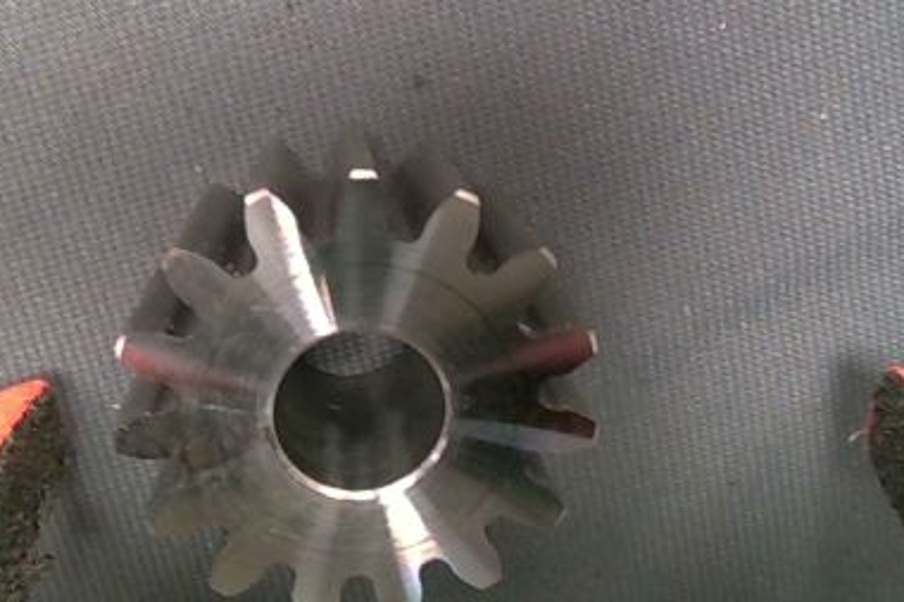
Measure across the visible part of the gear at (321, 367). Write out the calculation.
True size ≈ 3.7 cm
Edges: (179, 242), (493, 519)
Size in the image = √((493 − 179)² + (519 − 242)²) = 419 px
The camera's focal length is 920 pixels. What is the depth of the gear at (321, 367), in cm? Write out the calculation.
Distance = focal length × true size / size in the image = 920 × 3.7 / 419 = 8.1 cm
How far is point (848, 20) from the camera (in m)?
0.10
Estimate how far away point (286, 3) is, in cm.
9.2
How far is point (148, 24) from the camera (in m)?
0.09
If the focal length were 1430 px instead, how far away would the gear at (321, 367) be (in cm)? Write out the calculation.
Distance = focal length × true size / size in the image = 1430 × 3.7 / 419 = 12.6 cm
